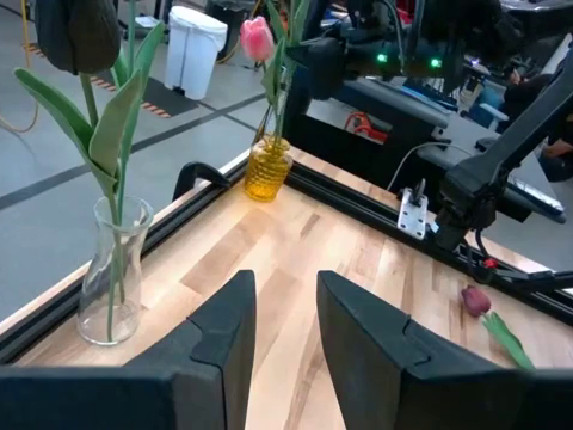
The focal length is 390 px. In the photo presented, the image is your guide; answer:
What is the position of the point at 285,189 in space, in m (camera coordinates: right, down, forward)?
(-0.003, -0.047, 0.714)

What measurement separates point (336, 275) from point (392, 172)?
975 millimetres

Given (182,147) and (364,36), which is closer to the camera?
(364,36)

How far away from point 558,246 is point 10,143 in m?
3.94

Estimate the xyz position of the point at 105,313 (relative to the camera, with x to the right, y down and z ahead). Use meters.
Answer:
(-0.162, 0.088, 0.332)

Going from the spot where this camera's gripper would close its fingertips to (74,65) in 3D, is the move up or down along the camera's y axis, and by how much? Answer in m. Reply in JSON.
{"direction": "up", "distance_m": 0.084}

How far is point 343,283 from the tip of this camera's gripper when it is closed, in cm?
1.9

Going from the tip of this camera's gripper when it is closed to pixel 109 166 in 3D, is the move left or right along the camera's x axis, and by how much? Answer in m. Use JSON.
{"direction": "left", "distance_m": 0.106}

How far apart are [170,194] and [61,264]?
0.74 m

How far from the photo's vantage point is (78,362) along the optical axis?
328 millimetres

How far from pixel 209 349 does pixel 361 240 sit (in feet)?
2.03

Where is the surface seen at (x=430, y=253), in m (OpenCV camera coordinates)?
(0.250, 0.068, 0.701)

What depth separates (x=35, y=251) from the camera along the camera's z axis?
1434 mm

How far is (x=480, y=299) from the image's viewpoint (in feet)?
1.96

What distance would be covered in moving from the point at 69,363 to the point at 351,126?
1.46 m

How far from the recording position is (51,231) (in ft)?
5.06

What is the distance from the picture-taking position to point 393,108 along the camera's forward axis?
0.96 meters

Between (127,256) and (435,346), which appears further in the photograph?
(127,256)

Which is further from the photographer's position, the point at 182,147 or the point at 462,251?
the point at 182,147

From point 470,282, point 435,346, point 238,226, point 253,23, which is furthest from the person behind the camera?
point 470,282

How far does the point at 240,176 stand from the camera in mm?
680

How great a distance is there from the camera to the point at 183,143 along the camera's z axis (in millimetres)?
2548

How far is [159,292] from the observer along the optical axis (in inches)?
16.73

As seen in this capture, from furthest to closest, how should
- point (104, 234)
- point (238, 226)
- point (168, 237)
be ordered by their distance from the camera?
point (238, 226) → point (168, 237) → point (104, 234)

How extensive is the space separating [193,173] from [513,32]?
44.3cm

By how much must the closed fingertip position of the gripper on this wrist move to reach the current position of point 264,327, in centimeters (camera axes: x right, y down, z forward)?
(-2.6, 10.8, 32.8)

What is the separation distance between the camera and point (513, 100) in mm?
3363
